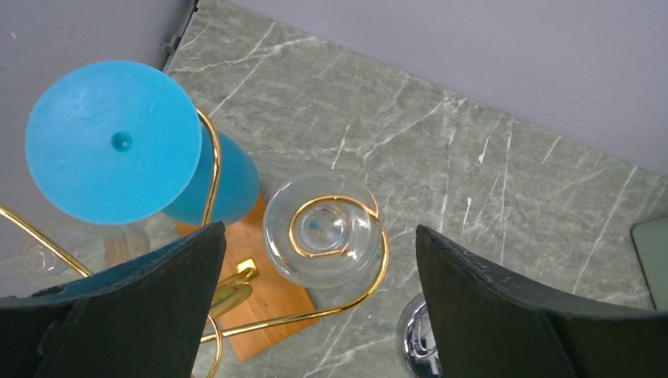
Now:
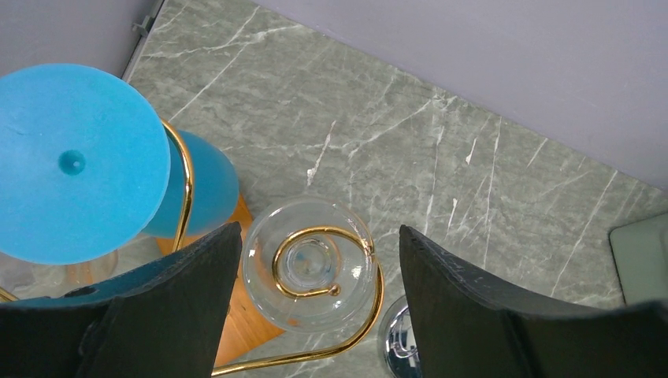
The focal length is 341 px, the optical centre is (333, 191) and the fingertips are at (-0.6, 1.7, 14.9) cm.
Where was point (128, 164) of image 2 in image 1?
[167, 143]
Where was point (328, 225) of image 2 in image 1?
[337, 194]
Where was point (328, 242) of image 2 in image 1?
[338, 211]
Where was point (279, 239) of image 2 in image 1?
[294, 207]
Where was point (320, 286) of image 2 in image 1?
[331, 247]
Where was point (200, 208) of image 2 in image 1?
[223, 196]
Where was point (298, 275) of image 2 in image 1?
[312, 239]
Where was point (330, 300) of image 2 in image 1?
[341, 259]
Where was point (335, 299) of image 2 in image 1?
[346, 259]
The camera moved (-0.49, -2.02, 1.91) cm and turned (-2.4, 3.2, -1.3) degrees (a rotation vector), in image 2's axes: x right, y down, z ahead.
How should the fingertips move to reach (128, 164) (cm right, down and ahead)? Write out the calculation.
In image 1: (167, 143)
Lens distortion: small
Without the rotation = (167, 143) rotated by (2.4, -3.2, 1.3) degrees = (143, 123)
Parallax in y = 123 - 164 = -41 px
Pixels from centre = 123 - 191 = -68 px
Depth = (focal length * move down - pixels from centre * move ahead) / parallax = (341 * (-2.02) - (-68) * 1.91) / (-41) = (-688.82 - (-129.88)) / (-41) = -558.94 / (-41) = 13.6 cm
Right of the camera = (x - centre x) * depth / focal length = (128 - 333) * 13.6 / 341 = -8.2 cm
Down from the camera = (y - centre y) * depth / focal length = (164 - 191) * 13.6 / 341 = -1.1 cm
Offset = (right, down, depth) - fingertips = (-8.2, -1.1, 13.6) - (-0.6, 1.7, 14.9) = (-7.6, -2.8, -1.3) cm
If I closed now, would that point be between the fingertips? no
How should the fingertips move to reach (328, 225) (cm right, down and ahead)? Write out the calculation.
In image 1: (337, 194)
Lens distortion: small
Without the rotation = (337, 194) rotated by (2.4, -3.2, 1.3) degrees = (318, 180)
Parallax in y = 180 - 225 = -45 px
Pixels from centre = 180 - 191 = -11 px
Depth = (focal length * move down - pixels from centre * move ahead) / parallax = (341 * (-2.02) - (-11) * 1.91) / (-45) = (-688.82 - (-21.01)) / (-45) = -667.81 / (-45) = 14.8 cm
Right of the camera = (x - centre x) * depth / focal length = (328 - 333) * 14.8 / 341 = -0.2 cm
Down from the camera = (y - centre y) * depth / focal length = (225 - 191) * 14.8 / 341 = 1.5 cm
Offset = (right, down, depth) - fingertips = (-0.2, 1.5, 14.8) - (-0.6, 1.7, 14.9) = (0.4, -0.2, -0.1) cm
If I closed now, would that point be between the fingertips? yes
